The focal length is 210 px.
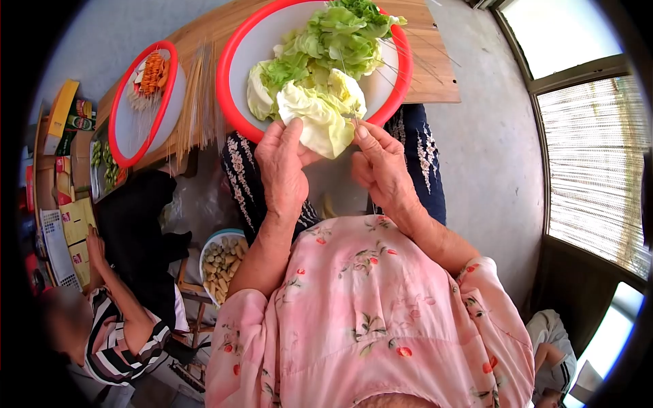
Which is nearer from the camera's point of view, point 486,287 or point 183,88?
point 486,287

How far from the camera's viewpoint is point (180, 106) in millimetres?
415

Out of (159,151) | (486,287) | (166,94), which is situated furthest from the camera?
(159,151)

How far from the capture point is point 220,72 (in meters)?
0.303

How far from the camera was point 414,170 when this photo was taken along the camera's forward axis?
0.437 meters

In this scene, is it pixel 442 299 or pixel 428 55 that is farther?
pixel 428 55

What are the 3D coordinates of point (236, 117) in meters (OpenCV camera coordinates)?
(-0.181, -0.146, 0.317)

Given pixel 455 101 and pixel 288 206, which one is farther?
pixel 455 101

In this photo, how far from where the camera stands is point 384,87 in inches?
15.96

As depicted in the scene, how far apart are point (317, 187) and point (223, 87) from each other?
50.8cm

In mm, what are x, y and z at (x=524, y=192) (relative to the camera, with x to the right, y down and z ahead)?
(952, -40, 762)

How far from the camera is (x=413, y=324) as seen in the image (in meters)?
0.181

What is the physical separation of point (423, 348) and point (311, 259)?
193 millimetres

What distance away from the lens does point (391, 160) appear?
0.248 m

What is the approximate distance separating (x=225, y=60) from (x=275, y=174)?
0.300m

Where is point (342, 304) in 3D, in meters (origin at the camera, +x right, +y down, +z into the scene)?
(0.004, 0.119, 0.218)

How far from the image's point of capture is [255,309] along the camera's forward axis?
0.696 feet

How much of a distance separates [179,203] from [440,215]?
99.3cm

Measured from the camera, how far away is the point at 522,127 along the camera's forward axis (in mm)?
715

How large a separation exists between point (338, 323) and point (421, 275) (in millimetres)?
112

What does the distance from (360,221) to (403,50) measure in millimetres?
331

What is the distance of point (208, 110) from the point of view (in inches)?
16.69

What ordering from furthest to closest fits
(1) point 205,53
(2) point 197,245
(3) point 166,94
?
(2) point 197,245, (1) point 205,53, (3) point 166,94
